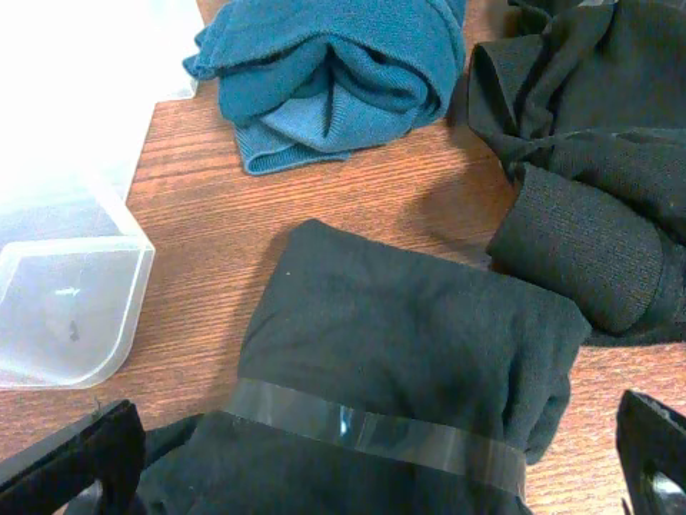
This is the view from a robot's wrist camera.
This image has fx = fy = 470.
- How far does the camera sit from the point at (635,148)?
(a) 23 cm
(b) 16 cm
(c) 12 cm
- b
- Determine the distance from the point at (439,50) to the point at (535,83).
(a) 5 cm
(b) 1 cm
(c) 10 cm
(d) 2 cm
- a
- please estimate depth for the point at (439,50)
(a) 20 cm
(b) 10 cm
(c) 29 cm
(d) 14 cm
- a
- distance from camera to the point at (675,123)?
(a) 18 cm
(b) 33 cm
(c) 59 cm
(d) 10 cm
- a
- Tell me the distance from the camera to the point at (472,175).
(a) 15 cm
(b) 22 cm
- b
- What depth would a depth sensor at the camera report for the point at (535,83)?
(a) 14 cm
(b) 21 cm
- b
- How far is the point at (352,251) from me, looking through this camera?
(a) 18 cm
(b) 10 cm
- a
